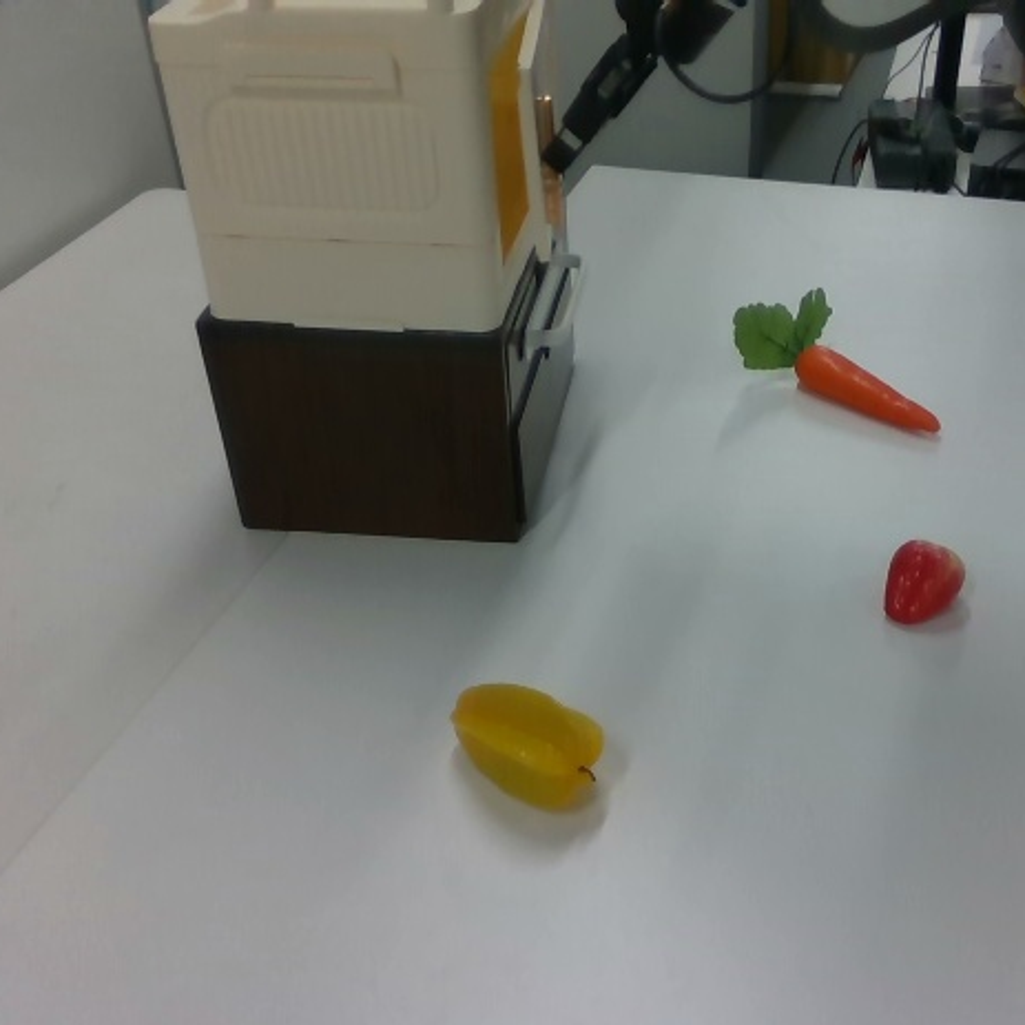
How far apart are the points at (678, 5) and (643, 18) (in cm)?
2.7
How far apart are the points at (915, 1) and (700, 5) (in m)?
0.188
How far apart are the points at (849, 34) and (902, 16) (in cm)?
3.3
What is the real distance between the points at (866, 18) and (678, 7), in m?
0.171
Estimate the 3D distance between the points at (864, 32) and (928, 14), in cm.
3.9
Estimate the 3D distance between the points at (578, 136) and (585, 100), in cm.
5.6
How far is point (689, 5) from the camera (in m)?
0.935
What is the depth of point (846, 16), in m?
0.819
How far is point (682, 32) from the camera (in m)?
0.949
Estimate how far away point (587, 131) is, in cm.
100.1
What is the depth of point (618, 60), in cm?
96.7
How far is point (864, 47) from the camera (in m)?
0.842
